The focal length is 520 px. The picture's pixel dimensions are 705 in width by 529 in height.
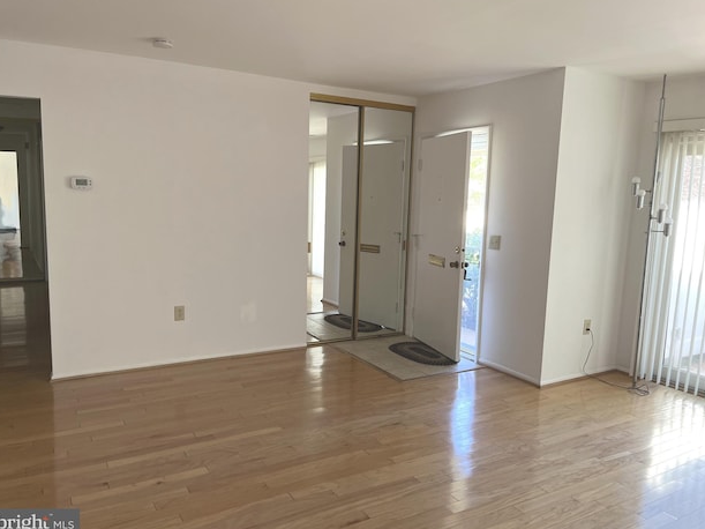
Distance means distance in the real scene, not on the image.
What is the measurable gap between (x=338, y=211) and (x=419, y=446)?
3.88 metres

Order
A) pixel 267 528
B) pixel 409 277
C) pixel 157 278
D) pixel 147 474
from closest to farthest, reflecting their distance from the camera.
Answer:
pixel 267 528 → pixel 147 474 → pixel 157 278 → pixel 409 277

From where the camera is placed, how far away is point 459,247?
4.66 meters

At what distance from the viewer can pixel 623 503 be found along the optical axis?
8.46ft

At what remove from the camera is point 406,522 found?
238 cm

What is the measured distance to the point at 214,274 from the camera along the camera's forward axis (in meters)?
4.54

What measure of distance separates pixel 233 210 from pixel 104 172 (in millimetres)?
1039

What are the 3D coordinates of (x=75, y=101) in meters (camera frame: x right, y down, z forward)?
(-2.03, -1.20, 3.87)

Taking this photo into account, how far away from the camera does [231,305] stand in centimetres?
465

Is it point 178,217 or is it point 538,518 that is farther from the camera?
point 178,217

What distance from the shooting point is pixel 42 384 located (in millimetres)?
3945

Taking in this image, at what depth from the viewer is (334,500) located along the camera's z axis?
254cm

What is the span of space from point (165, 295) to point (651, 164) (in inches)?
165

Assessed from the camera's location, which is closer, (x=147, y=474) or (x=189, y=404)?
(x=147, y=474)

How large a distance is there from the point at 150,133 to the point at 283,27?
1.60m

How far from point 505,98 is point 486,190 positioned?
2.55 ft

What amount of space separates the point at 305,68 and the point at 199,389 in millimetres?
2627

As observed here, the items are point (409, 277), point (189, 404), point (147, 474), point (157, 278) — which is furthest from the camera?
point (409, 277)

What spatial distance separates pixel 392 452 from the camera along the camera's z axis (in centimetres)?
304

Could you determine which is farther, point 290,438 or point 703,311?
point 703,311

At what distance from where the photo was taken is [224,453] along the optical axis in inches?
117

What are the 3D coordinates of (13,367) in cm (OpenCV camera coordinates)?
(-275, 84, 430)

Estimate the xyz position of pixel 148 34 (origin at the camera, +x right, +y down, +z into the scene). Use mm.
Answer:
(-1317, -1485, 3393)
